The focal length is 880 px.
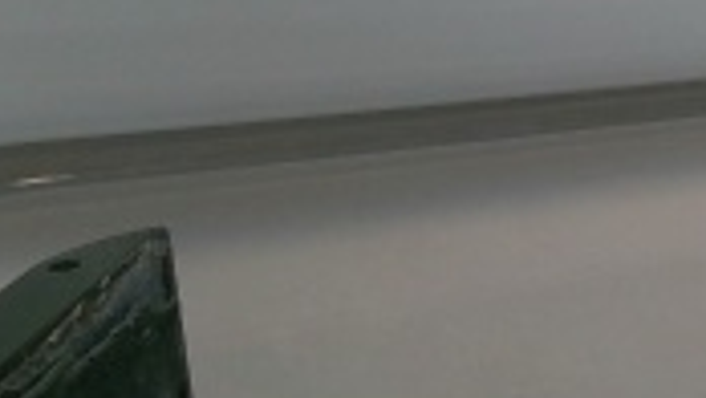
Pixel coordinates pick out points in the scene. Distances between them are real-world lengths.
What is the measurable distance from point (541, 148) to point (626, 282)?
0.123 ft

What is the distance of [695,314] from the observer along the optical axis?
158 mm

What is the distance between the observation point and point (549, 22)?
175 millimetres

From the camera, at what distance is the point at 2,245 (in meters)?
0.168

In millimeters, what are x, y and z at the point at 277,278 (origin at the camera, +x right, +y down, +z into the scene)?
(-13, 14, 163)

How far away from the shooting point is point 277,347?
15.3 cm

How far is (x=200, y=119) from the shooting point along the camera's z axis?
17.9 cm

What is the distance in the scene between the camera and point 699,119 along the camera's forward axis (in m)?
0.192

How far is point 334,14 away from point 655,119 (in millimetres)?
77

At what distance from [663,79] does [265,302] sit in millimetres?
103

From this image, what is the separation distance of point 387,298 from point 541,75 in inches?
2.42

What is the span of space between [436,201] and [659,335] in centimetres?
5.1

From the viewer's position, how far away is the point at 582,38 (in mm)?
180

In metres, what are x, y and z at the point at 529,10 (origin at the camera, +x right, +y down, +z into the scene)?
(0.035, -0.037, 0.172)

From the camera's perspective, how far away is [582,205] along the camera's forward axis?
176 millimetres

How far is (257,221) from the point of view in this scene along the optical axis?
17.2cm

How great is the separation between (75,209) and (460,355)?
7.6 centimetres

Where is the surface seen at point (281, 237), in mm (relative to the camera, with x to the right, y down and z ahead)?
(-12, 7, 169)
